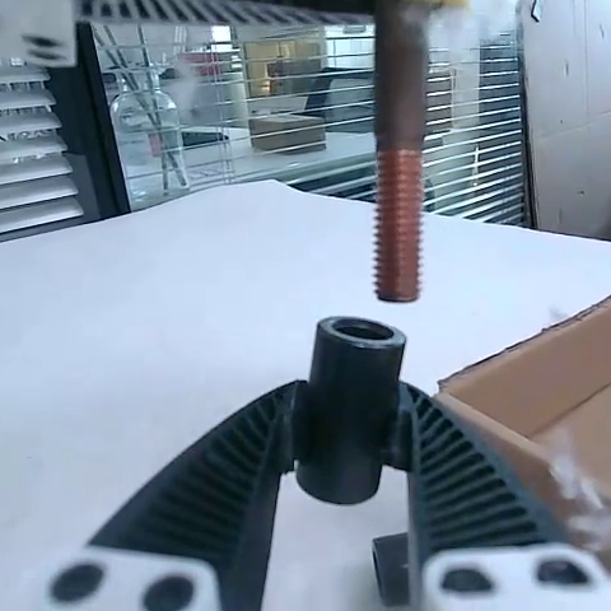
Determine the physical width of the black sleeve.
0.7 in
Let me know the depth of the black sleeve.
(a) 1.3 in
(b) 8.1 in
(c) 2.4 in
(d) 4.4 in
d
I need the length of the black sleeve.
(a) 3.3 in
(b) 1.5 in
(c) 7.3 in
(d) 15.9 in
b
